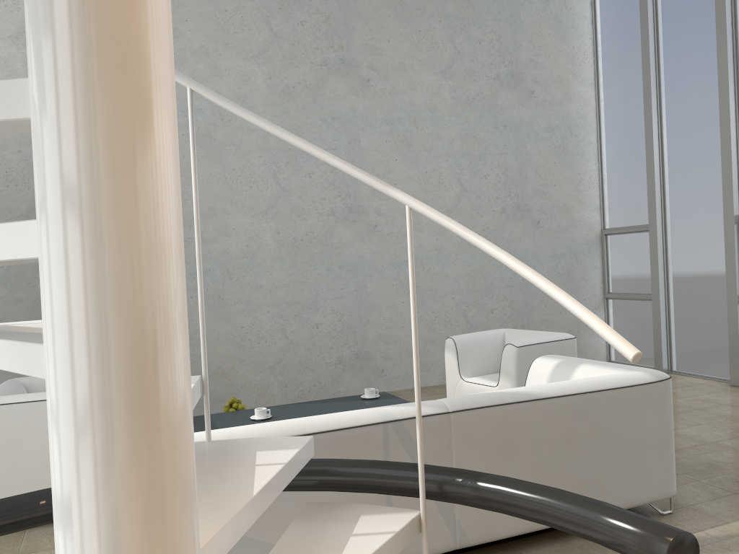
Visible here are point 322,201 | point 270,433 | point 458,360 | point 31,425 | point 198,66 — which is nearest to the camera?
point 270,433

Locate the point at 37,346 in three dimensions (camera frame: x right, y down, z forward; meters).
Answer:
(-0.56, 0.12, 1.09)

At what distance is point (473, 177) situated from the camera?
7.06 m

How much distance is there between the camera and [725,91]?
604cm

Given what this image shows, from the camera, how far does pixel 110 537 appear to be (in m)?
0.85

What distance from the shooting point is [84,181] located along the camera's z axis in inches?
33.3

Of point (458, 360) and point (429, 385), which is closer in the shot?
point (458, 360)

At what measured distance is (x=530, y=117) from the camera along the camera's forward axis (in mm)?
7352

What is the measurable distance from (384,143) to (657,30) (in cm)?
320

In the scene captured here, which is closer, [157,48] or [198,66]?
[157,48]

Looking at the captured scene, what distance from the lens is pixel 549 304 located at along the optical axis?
745cm

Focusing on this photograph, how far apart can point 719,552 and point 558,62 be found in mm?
6074

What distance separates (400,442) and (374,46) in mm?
5051

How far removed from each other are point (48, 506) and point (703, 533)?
108 inches

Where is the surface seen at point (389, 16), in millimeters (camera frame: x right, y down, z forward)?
(207, -2717, 6685)

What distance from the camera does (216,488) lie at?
150 centimetres

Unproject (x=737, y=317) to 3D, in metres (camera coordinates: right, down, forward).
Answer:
(3.48, 0.38, 6.04)

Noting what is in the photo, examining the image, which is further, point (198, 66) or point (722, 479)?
point (198, 66)

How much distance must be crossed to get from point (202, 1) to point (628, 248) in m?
5.28

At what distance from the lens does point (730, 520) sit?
3079mm

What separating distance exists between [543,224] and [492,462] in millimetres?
5081

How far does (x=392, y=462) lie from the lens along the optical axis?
6.44 feet

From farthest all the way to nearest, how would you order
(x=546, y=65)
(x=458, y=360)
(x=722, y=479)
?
(x=546, y=65) > (x=458, y=360) > (x=722, y=479)
